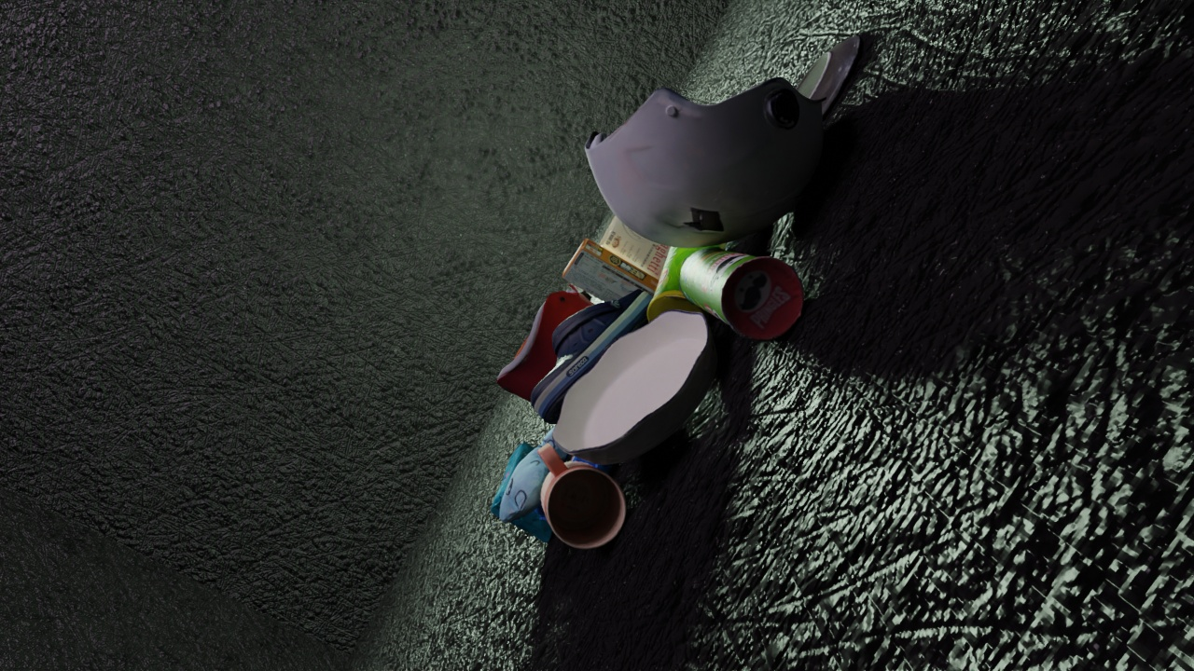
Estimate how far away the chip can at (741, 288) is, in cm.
83.1
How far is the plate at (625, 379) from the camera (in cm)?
90.2
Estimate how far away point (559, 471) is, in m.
1.047
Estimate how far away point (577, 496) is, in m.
0.884
